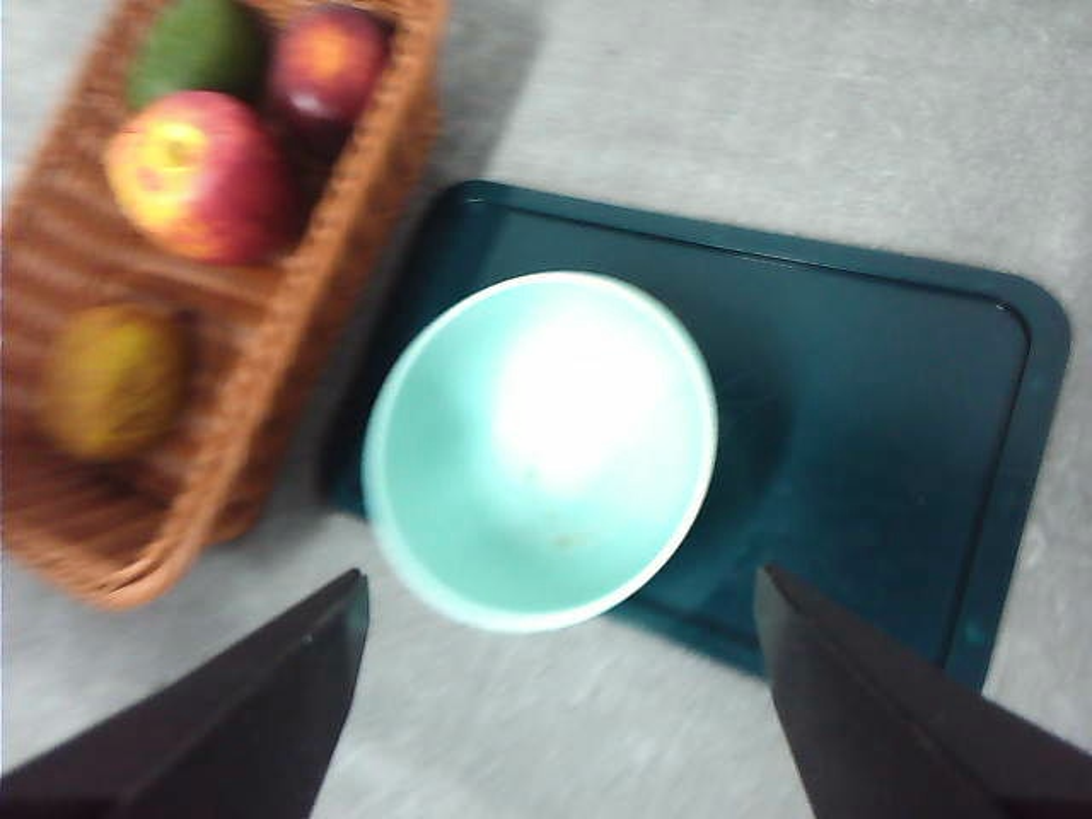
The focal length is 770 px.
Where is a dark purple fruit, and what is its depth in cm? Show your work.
Position in the image: (325, 65)
Opposite edges: (276, 55), (382, 73)
Size in the image = sqrt((382 - 276)^2 + (73 - 55)^2) = 108 px
True size ≈ 4.7 cm
Distance = focal length * true size / size in the image = 770 * 4.7 / 108 = 33.5 cm
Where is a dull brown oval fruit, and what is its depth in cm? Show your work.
Position in the image: (111, 379)
Opposite edges: (105, 461), (124, 305)
Size in the image = sqrt((124 - 105)^2 + (461 - 305)^2) = 157 px
True size ≈ 6.8 cm
Distance = focal length * true size / size in the image = 770 * 6.8 / 157 = 33.4 cm
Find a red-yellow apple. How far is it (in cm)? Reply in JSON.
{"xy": [197, 174], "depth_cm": 31.8}
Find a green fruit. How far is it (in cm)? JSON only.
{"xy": [202, 43], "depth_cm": 35.0}
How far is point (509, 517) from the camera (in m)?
0.305
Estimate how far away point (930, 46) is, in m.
0.317
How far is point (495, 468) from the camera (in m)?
0.313
